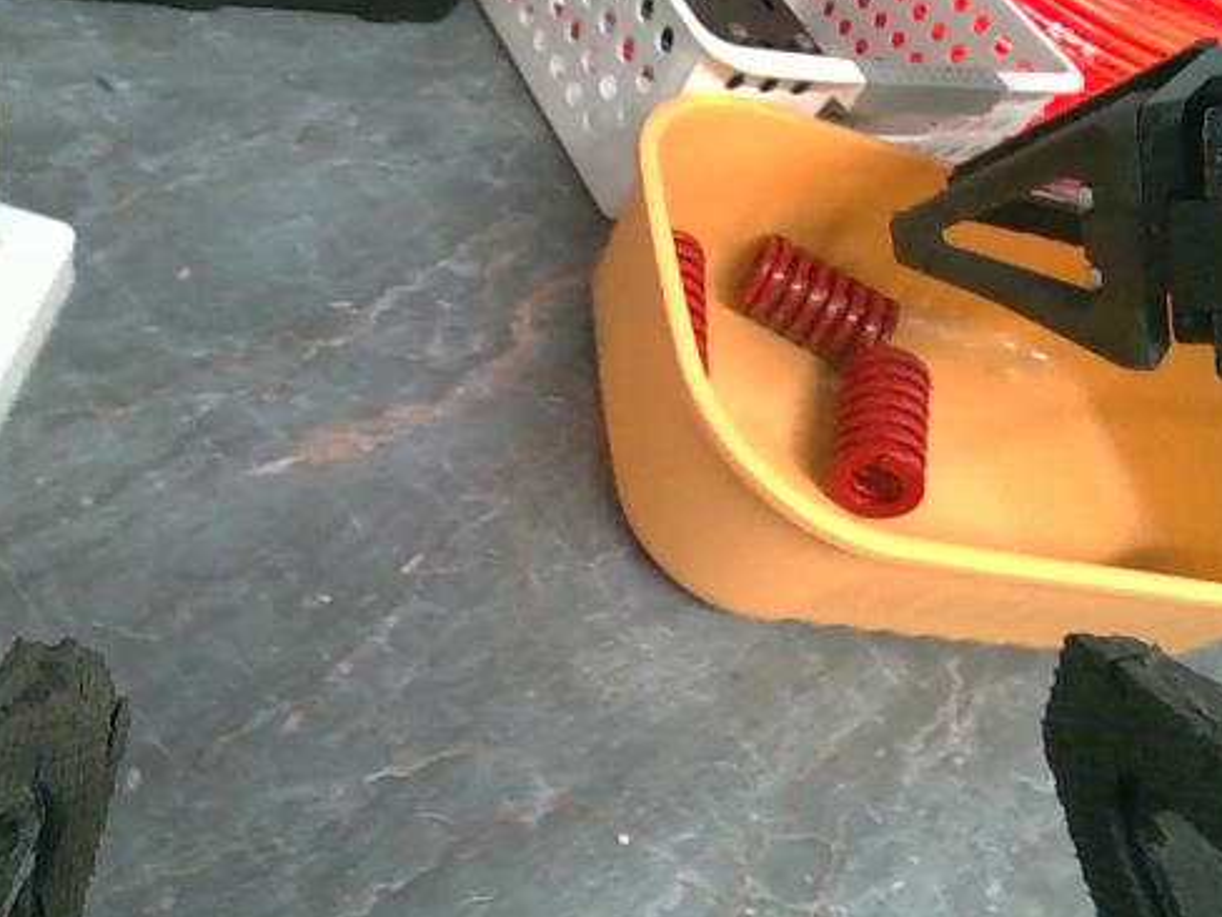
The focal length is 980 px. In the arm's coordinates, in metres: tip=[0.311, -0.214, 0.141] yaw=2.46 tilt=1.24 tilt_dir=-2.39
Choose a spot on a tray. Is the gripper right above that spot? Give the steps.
Tray: pixel (825, 559)
Spot straight below the gripper: below the picture
Error right in the picture ~ 0.090 m
Error up in the picture ~ 0.094 m
Picture right, in the arm's axes = (cos(yaw), sin(yaw)) = (cos(2.46), sin(2.46)) = (-0.777, 0.630)
Picture up, in the arm's axes = (-sin(yaw), cos(yaw)) = (-0.630, -0.777)
Move = error right * picture right + error up * picture up = 0.090 * (-0.777, 0.630) + 0.094 * (-0.630, -0.777) = (-0.129, -0.016) m
New position = tip + move = (0.311, -0.214) + (-0.129, -0.016) = (0.182, -0.230) m
Distance to move = sqrt((-0.129)**2 + (-0.016)**2) = 0.130 m
Lined up (within 0.02 m)? 0.130 >= 0.02, so no
